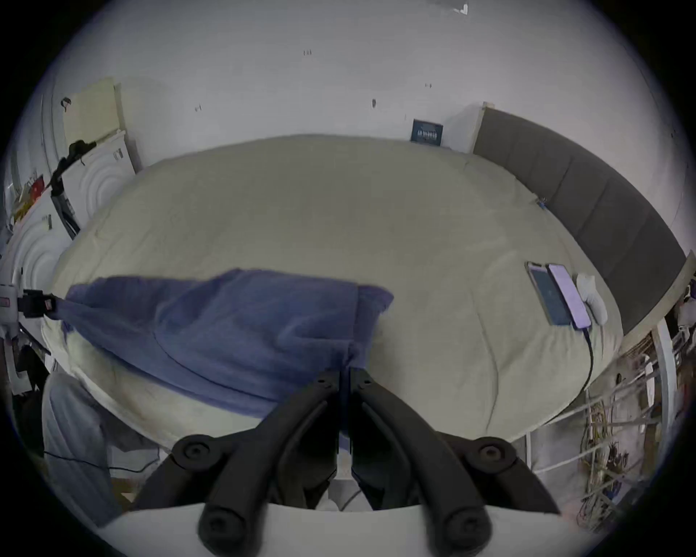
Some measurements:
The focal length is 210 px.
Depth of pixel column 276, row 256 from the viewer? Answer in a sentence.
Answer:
Pixel column 276, row 256 sits 285 mm from the camera.
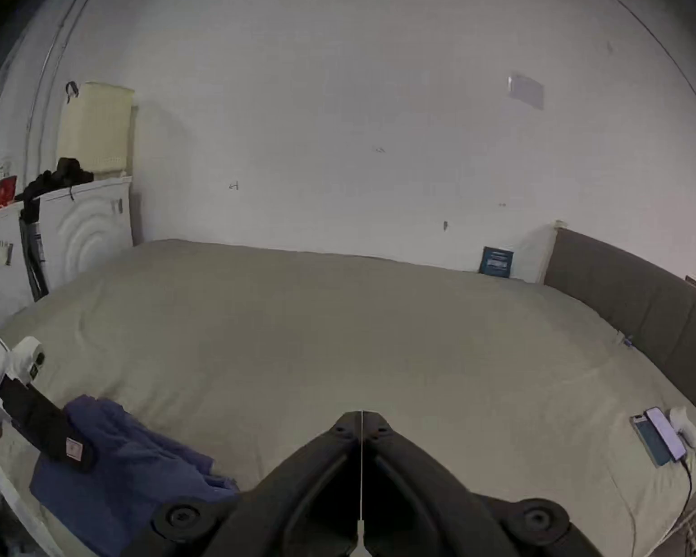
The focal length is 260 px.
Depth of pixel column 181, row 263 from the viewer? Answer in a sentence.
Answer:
Pixel column 181, row 263 sits 800 mm from the camera.
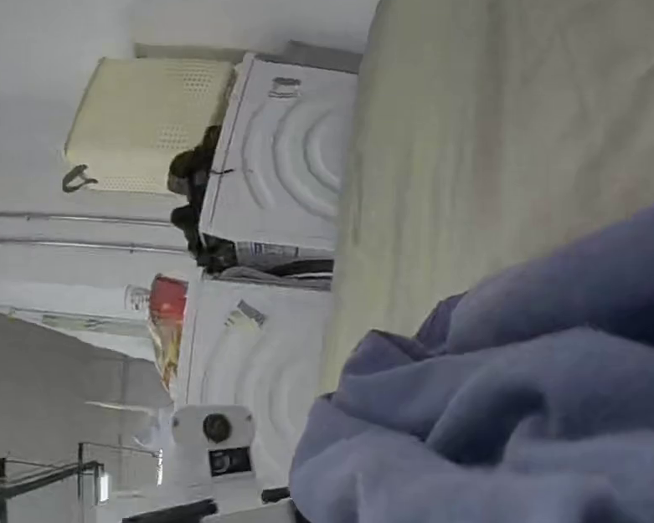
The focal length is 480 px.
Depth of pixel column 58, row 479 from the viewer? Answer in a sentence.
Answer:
Pixel column 58, row 479 sits 3720 mm from the camera.
